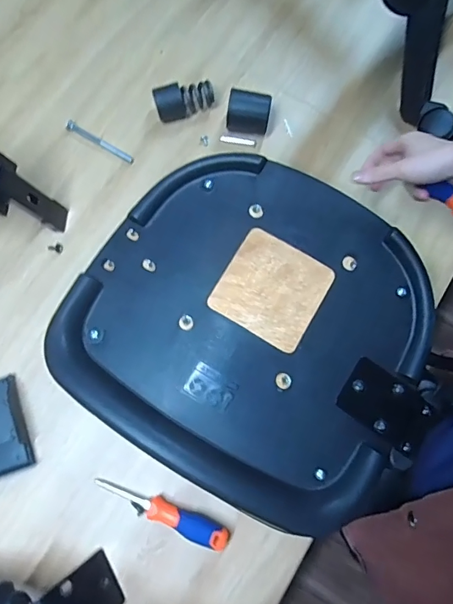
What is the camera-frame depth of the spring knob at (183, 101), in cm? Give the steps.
Opposite edges: (155, 106), (213, 91)
Real size parallel to the image plane ≈ 9.3 cm
Apparent size = √((213 - 155)² + (106 - 91)²) = 60 px
Focal length ≈ 440 px
Depth = focal length × real size / apparent size = 440 × 9.3 / 60 = 68.2 cm
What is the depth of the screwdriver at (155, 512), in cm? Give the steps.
Opposite edges: (96, 477), (228, 543)
Real size parallel to the image plane ≈ 18.7 cm
Apparent size = √((228 - 96)² + (543 - 477)²) = 148 px
Depth = focal length × real size / apparent size = 440 × 18.7 / 148 = 55.6 cm
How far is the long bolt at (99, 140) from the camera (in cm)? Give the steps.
Opposite edges: (66, 124), (132, 163)
Real size parallel to the image plane ≈ 12.1 cm
Apparent size = √((132 - 66)² + (163 - 124)²) = 77 px
Depth = focal length × real size / apparent size = 440 × 12.1 / 77 = 69.1 cm
